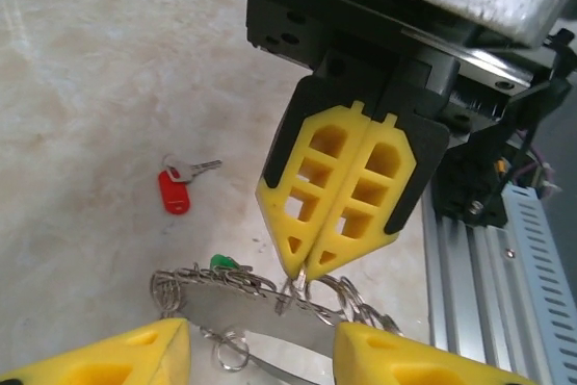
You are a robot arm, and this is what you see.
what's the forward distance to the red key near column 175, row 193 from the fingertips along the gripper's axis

approximately 24.3 centimetres

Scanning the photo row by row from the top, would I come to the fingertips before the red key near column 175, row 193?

no

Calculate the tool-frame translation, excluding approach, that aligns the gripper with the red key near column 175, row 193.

left by 7.4 centimetres / down by 8.2 centimetres

